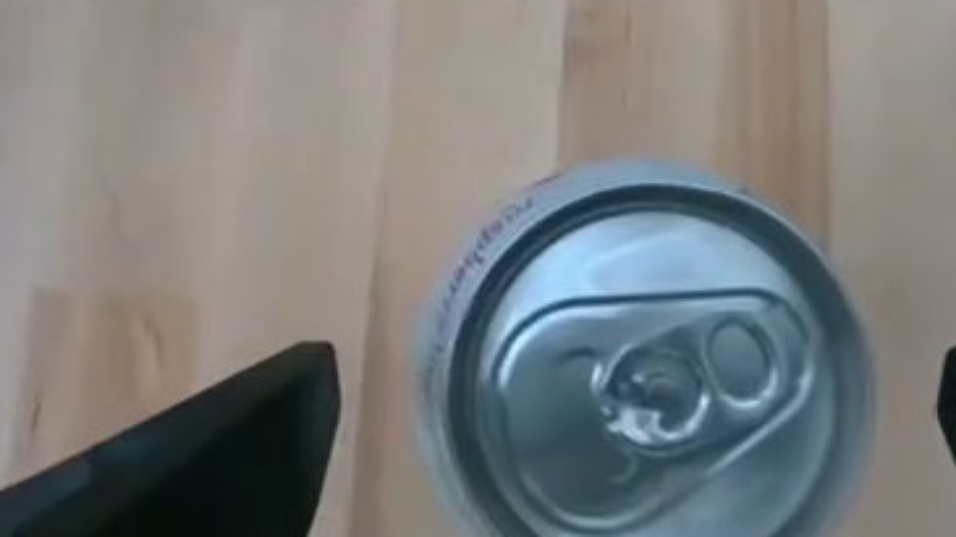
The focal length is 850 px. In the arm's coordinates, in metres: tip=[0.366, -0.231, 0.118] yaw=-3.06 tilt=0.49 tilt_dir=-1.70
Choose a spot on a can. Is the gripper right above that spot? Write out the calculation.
Can: at (643, 375)
Going straight down, the gripper lands at: (643, 381)
Offset right in the picture ≈ 0.000 m
Offset up in the picture ≈ 0.000 m
Picture right, in the arm's axes = (cos(yaw), sin(yaw)) = (cos(-3.06), sin(-3.06)) = (-0.997, -0.082)
Picture up, in the arm's axes = (-sin(yaw), cos(yaw)) = (0.082, -0.997)
Move = offset right × picture right + offset up × picture up = 0.000 × (-0.997, -0.082) + 0.000 × (0.082, -0.997) = (0.000, 0.000) m
Goal = tip + move = (0.366, -0.231) + (0.000, 0.000) = (0.366, -0.231) m
Length of the move = √(0.000² + 0.000²) = 0.000 m
Lined up (within 0.02 m)? 0.000 < 0.02, so yes
